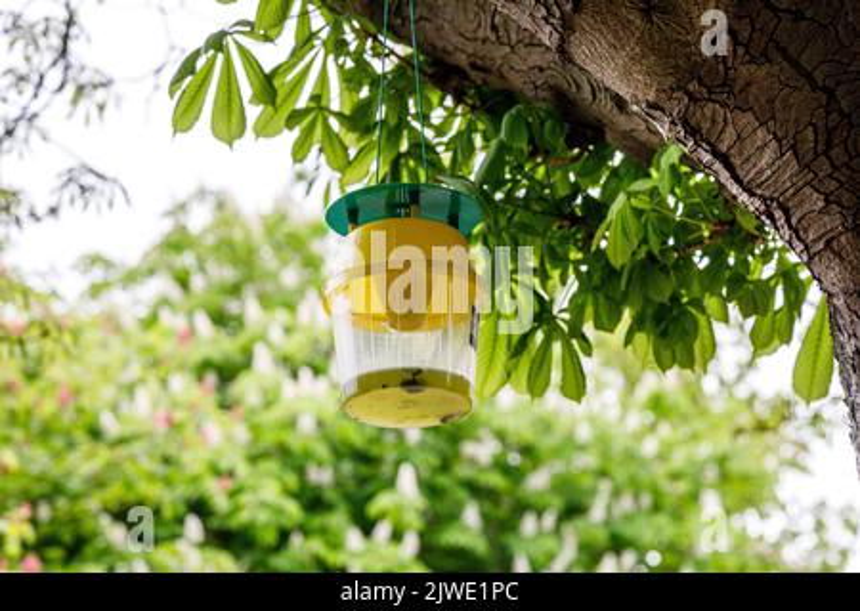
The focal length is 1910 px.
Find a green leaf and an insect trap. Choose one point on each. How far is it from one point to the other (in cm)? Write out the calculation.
Green leaf: pixel (815, 358), depth ≈ 185.7 cm
Insect trap: pixel (404, 304), depth ≈ 169.6 cm
Gap across the image ≈ 40.0 cm
Depth gap = 185.7 - 169.6 = 16.1 cm
Total distance = sqrt(gap across the image^2 + depth gap^2) = sqrt(40.0^2 + 16.1^2) = 43.1 cm
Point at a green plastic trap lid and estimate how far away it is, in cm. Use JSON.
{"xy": [404, 207], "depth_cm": 172.0}
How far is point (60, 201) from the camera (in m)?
2.349
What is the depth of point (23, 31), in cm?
231.1
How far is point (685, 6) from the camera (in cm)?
148.2
